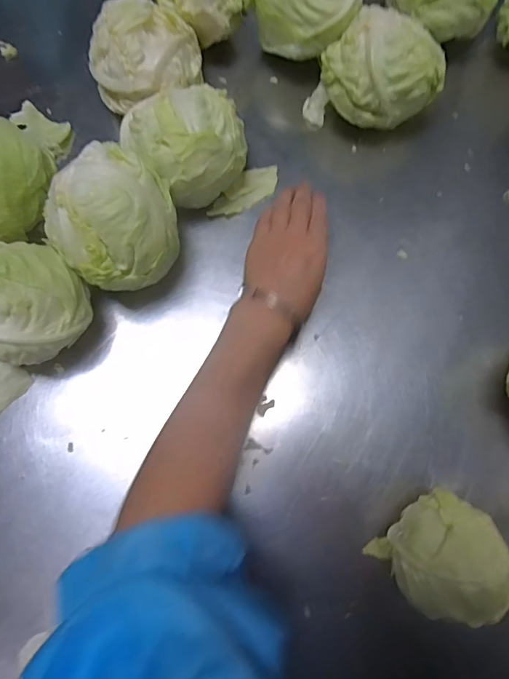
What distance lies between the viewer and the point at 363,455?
42.5cm

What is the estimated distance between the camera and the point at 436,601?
0.332 meters

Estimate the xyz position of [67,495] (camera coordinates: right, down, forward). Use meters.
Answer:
(-0.175, 0.146, 0.403)

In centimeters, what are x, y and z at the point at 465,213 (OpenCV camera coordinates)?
(23.2, -13.9, 48.0)

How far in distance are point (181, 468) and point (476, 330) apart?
1.091 ft

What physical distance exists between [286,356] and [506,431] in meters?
0.224

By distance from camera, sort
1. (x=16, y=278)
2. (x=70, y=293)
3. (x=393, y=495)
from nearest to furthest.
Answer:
(x=16, y=278)
(x=70, y=293)
(x=393, y=495)

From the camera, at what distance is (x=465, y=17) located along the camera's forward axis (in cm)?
47.3

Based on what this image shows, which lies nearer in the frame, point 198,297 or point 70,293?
point 70,293

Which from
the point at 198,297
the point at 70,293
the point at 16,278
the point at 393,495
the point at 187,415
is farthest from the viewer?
the point at 198,297

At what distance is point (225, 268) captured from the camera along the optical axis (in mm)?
464

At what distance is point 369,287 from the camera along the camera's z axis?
1.515 feet

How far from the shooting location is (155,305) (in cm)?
46.0

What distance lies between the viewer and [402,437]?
42.6cm

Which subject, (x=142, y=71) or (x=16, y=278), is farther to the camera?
(x=142, y=71)

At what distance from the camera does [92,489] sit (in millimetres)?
407

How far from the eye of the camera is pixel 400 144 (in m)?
0.506

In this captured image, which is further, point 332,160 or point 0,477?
point 332,160

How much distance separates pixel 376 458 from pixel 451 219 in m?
0.271

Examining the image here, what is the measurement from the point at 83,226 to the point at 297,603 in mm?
372

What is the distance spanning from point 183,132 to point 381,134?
0.254 m

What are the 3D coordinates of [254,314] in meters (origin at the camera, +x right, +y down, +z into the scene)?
(0.000, -0.020, 0.343)

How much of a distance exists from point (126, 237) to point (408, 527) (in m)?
0.331
